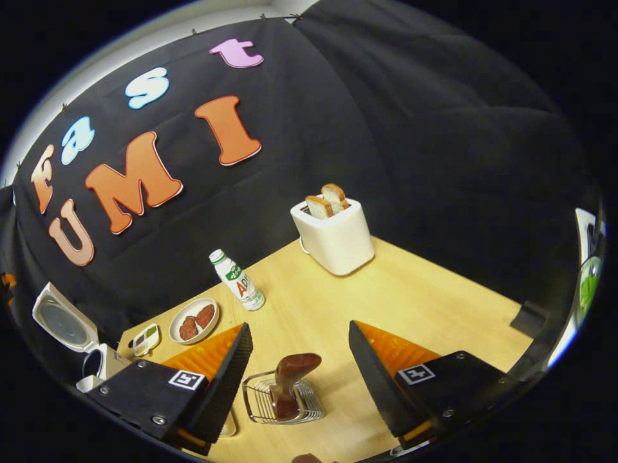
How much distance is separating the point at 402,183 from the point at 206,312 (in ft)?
2.965

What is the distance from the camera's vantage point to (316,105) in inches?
26.50

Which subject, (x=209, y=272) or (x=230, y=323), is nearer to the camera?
(x=230, y=323)

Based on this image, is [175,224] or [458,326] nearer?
[458,326]

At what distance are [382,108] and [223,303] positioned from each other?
0.989m

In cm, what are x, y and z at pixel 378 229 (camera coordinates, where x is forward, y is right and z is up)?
(94.5, 33.3, 1.3)

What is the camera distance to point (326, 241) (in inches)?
16.52

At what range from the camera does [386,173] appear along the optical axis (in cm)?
86.0

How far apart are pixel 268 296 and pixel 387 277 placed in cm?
31.2

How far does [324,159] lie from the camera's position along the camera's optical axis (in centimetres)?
75.9

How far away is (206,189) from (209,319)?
0.486 m

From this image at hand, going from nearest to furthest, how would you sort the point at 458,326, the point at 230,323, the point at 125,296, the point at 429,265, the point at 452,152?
the point at 458,326, the point at 429,265, the point at 230,323, the point at 452,152, the point at 125,296

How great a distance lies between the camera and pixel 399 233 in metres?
0.950

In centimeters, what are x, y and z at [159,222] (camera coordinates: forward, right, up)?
(61.2, -54.5, 4.0)

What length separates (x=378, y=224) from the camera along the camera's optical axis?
0.934 metres

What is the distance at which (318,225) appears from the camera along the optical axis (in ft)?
1.327

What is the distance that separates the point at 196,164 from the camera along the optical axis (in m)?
0.605
